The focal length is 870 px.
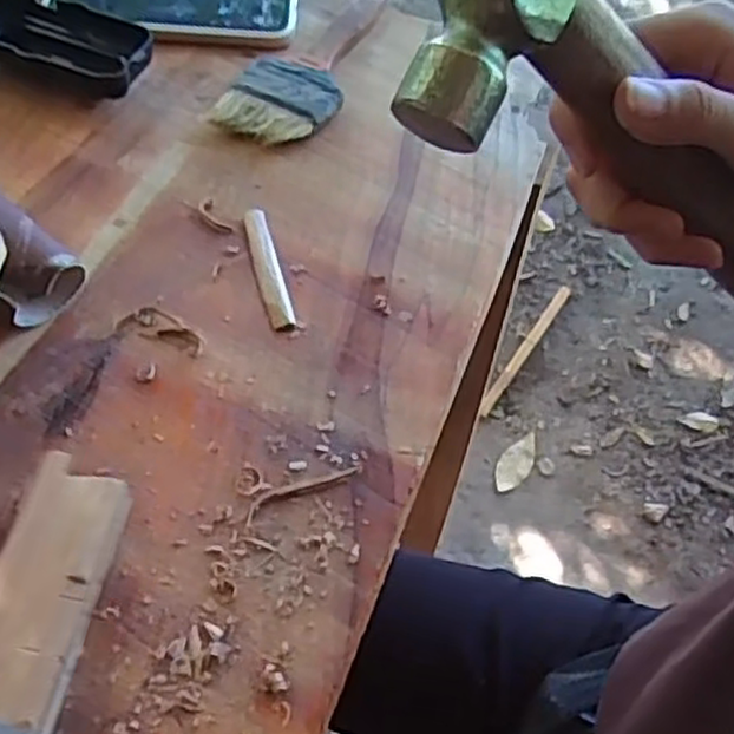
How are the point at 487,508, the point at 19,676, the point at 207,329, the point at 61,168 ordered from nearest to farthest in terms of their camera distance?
the point at 19,676
the point at 207,329
the point at 61,168
the point at 487,508

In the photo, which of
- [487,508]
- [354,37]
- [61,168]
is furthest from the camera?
[487,508]

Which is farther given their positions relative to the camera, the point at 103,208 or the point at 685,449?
the point at 685,449

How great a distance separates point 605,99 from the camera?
0.872 feet

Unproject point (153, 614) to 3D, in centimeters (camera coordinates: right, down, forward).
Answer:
(-8.2, 9.6, 34.3)

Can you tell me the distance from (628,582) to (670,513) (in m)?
0.133

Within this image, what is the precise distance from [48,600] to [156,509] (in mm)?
59

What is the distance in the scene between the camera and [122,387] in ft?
1.315

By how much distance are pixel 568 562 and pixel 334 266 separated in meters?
0.991

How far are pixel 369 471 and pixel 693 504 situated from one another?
1.105 m

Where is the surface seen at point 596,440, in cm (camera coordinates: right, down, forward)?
(37.7, 12.1, 141.1)

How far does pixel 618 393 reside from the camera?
1.451m

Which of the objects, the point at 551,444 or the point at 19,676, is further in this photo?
the point at 551,444

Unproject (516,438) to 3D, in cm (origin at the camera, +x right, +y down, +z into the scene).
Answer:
(24.4, 11.6, 141.1)

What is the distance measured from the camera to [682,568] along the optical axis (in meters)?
1.294

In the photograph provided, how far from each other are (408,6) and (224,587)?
1.735 meters

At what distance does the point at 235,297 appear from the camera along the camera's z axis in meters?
0.433

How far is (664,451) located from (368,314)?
1.088 metres

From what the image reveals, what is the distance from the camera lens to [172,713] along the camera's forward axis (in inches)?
12.71

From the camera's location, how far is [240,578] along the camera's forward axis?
0.352 metres

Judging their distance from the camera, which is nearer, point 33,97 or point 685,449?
point 33,97

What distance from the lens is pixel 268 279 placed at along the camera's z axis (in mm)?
438

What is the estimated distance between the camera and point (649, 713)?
0.356m
